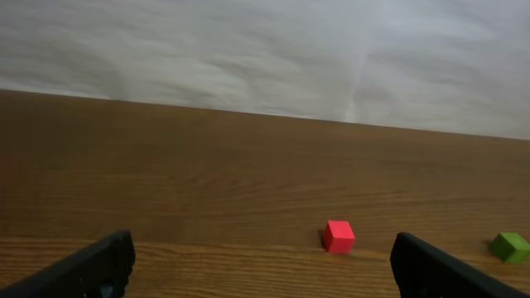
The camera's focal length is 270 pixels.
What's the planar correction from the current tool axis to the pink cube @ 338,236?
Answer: right 7.9 centimeters / down 14.9 centimeters
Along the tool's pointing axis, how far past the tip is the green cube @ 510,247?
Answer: ~19.0 centimeters
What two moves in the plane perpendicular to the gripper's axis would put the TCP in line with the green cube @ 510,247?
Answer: right 29.9 centimeters / down 18.1 centimeters
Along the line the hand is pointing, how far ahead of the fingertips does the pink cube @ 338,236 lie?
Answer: ~16.2 centimeters
